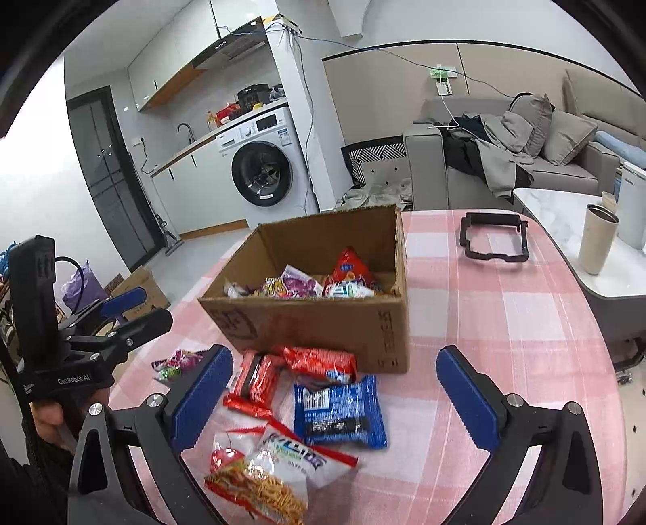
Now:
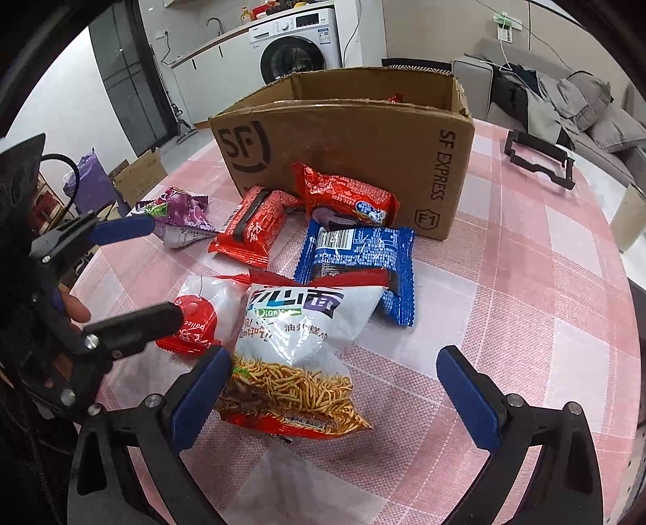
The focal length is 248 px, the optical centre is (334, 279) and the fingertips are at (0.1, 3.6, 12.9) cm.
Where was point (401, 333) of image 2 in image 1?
[378, 454]
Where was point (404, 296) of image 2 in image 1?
[376, 430]
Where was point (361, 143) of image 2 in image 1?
[321, 326]
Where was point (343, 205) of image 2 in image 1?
[317, 374]
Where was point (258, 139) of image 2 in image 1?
[243, 321]
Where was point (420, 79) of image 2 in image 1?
[366, 219]
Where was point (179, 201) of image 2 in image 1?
[188, 364]
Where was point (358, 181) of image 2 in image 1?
[325, 349]
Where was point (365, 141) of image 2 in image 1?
[324, 325]
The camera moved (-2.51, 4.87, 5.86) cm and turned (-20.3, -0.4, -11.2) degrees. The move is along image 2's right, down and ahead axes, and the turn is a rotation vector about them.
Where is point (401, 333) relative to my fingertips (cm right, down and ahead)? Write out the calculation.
In image 1: (378, 454)
Lens distortion: noticeable, but triangulation still works here
Corrected for the turn = (378, 454) rotated by (20.3, 0.4, 11.2) degrees = (351, 350)
Shift in x = 351 - 401 = -50 px
Pixels from centre = 351 - 334 = 17 px
Depth = (focal length · move right - pixels from centre · move ahead) / shift = (248 · (-2.51) - 17 · 5.86) / (-50) = (-622.48 - 99.62) / (-50) = -722.1 / (-50) = 14.4 cm
Right of the camera ≈ 4.1 cm
Down from the camera ≈ 3.2 cm
Offset = (right, down, depth) - fingertips = (4.1, 3.2, 14.4) - (0.1, 3.6, 12.9) = (4.0, -0.4, 1.5) cm
Between the fingers? no
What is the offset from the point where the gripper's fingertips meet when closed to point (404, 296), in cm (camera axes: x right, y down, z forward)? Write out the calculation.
In image 1: (376, 430)
Lens distortion: noticeable, but triangulation still works here
Corrected for the turn = (376, 430) rotated by (20.3, 0.4, 11.2) degrees = (354, 332)
Shift in x = 354 - 404 = -50 px
Pixels from centre = 354 - 334 = 20 px
Depth = (focal length · move right - pixels from centre · move ahead) / shift = (248 · (-2.51) - 20 · 5.86) / (-50) = (-622.48 - 117.2) / (-50) = -739.68 / (-50) = 14.8 cm
Right of the camera = (x - centre x) · depth / focal length = (404 - 334) · 14.8 / 248 = 4.2 cm
Down from the camera = (y - centre y) · depth / focal length = (296 - 279) · 14.8 / 248 = 1.0 cm
Offset = (right, down, depth) - fingertips = (4.2, 1.0, 14.8) - (0.1, 3.6, 12.9) = (4.1, -2.6, 1.9) cm
Between the fingers? no
